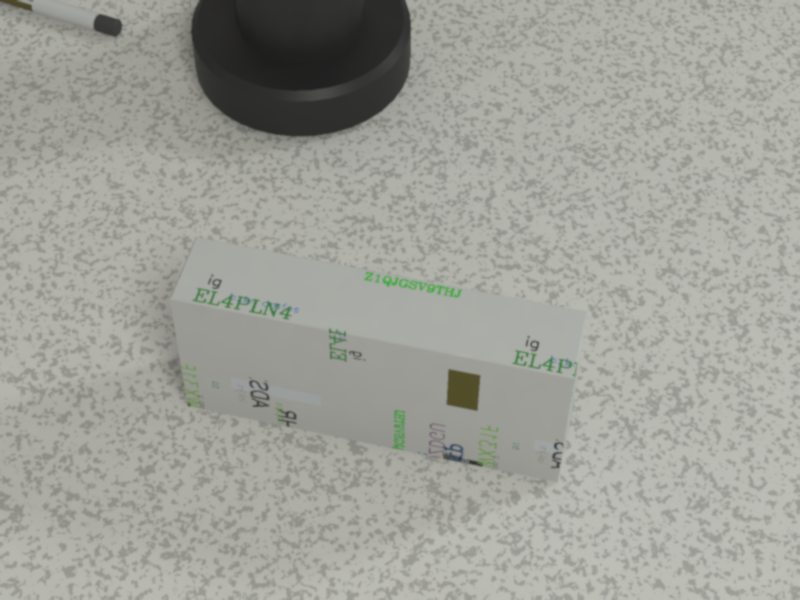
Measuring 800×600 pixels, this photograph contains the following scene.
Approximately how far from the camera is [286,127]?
34.78 inches

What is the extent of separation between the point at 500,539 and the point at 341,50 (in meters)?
0.296

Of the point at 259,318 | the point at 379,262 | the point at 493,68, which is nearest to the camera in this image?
the point at 259,318

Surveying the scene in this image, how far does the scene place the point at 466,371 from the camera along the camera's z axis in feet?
2.313

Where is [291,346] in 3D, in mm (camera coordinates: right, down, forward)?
(-48, 21, 722)

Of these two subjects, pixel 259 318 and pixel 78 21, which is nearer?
pixel 259 318

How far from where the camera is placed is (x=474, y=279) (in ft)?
2.731

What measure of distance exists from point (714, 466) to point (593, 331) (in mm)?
94

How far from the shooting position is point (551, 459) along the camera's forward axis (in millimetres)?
743

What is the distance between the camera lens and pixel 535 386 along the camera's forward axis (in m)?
0.702

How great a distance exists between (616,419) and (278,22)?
0.277 metres

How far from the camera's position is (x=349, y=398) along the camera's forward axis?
0.743 m

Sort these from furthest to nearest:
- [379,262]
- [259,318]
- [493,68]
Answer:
[493,68] > [379,262] > [259,318]

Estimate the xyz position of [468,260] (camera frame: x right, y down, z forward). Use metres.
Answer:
(0.036, -0.020, 0.840)

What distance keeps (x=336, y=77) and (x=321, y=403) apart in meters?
0.207

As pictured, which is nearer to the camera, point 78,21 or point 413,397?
point 413,397

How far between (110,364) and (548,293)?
0.223 metres

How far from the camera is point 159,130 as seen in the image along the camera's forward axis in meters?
0.896

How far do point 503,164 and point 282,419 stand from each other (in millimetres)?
205

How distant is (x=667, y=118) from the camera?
2.968ft

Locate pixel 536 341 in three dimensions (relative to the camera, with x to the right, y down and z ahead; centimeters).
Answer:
(5.9, 1.8, 70.2)

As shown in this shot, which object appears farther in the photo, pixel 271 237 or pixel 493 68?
pixel 493 68

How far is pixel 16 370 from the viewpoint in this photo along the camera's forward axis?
795 millimetres
